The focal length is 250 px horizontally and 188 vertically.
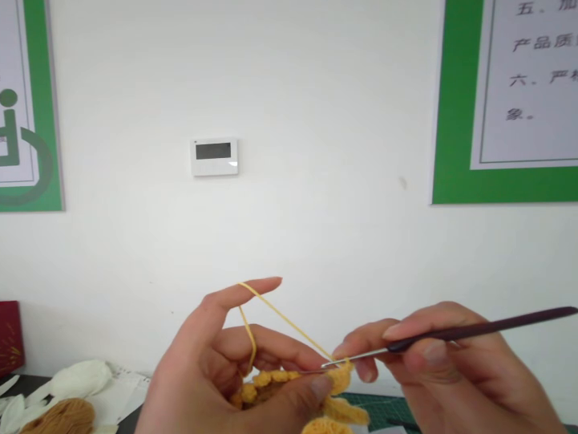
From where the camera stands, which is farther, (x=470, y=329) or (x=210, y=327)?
(x=470, y=329)

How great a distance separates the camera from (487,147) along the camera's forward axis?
49.0cm

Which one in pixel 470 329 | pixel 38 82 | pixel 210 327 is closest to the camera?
pixel 210 327

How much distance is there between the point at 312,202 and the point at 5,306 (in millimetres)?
723

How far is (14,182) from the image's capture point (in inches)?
15.83

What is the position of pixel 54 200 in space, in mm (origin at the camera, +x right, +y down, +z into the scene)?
(-471, -50, 417)

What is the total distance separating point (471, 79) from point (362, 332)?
52.5 centimetres

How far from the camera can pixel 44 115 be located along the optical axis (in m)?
0.408

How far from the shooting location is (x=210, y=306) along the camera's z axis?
132 mm

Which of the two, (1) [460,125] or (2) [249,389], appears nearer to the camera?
(2) [249,389]

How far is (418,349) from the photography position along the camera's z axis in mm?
145

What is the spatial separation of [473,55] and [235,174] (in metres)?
0.415

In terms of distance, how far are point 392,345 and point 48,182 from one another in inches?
24.49

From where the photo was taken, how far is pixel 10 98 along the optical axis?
0.395 metres

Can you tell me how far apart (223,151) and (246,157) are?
0.042 m

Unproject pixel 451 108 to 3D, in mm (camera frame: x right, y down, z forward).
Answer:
(233, -217, 480)

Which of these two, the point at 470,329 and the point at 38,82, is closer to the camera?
the point at 470,329

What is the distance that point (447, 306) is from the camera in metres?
0.172

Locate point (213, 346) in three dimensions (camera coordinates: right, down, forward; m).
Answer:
(-0.043, 0.099, 0.134)

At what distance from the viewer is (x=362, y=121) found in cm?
48.4

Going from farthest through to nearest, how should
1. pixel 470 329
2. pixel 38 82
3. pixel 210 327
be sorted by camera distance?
pixel 38 82 → pixel 470 329 → pixel 210 327

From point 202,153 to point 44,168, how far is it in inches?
12.76

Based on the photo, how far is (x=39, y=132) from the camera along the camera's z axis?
1.332 ft
